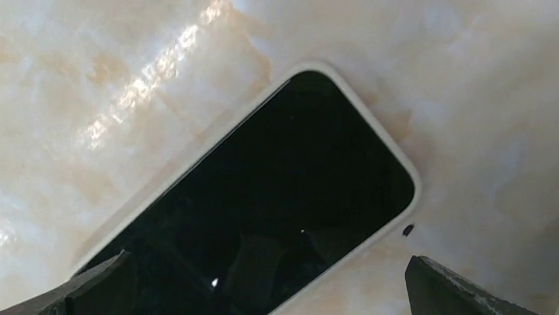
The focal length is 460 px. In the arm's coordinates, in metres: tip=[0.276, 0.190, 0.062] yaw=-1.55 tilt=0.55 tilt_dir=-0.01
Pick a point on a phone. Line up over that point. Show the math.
Phone: pixel (303, 184)
Where the gripper would land: (271, 218)
Offset right in the picture ≈ 0.012 m
Offset up in the picture ≈ 0.016 m
Picture right, in the arm's axes = (cos(yaw), sin(yaw)) = (cos(-1.55), sin(-1.55)) = (0.021, -1.000)
Picture up, in the arm's axes = (-sin(yaw), cos(yaw)) = (1.000, 0.021)
Move = offset right × picture right + offset up × picture up = 0.012 × (0.021, -1.000) + 0.016 × (1.000, 0.021) = (0.016, -0.012) m
Goal = tip + move = (0.276, 0.190) + (0.016, -0.012) = (0.292, 0.178) m
Distance to move = √(0.016² + (-0.012)²) = 0.02000 m
Lined up already (within 0.02 m)? 0.02000 ≥ 0.02, so no
